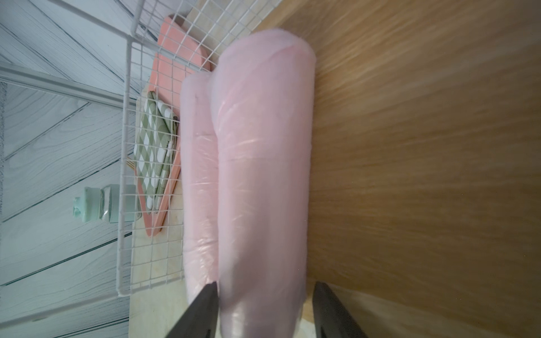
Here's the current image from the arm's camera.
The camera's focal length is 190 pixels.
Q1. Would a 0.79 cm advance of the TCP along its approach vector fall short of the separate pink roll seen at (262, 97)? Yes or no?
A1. Yes

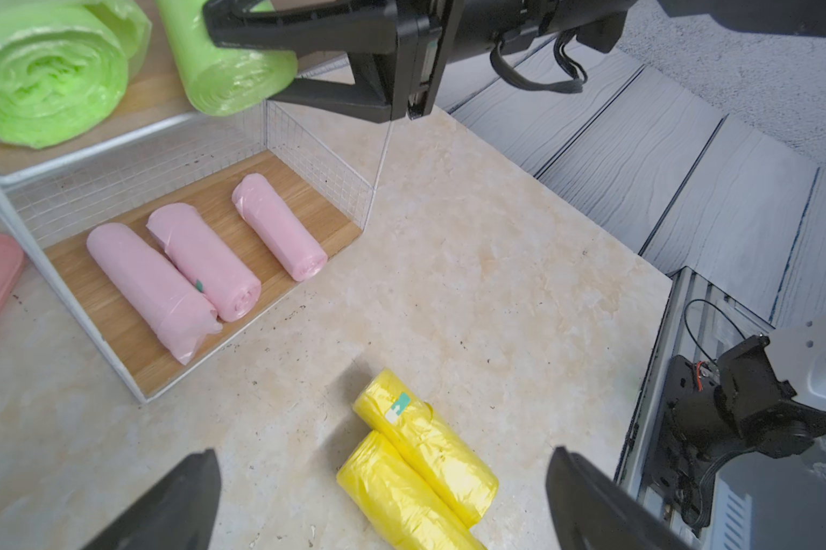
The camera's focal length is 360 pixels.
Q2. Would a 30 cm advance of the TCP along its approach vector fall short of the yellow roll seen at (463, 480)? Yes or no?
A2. No

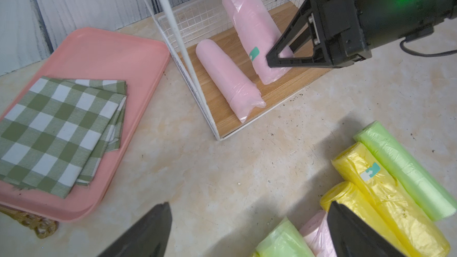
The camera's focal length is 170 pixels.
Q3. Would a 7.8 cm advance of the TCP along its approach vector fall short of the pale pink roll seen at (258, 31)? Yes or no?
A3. Yes

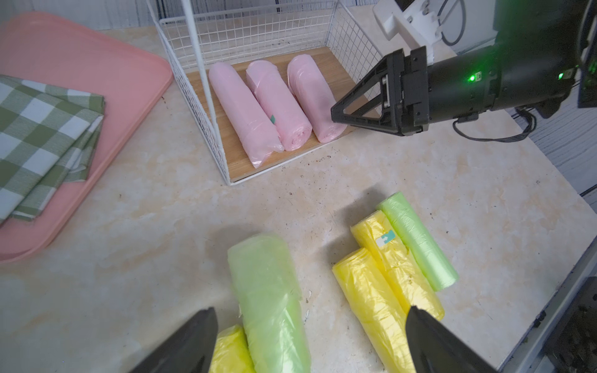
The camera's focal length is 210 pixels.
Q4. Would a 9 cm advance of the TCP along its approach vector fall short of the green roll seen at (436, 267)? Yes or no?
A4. Yes

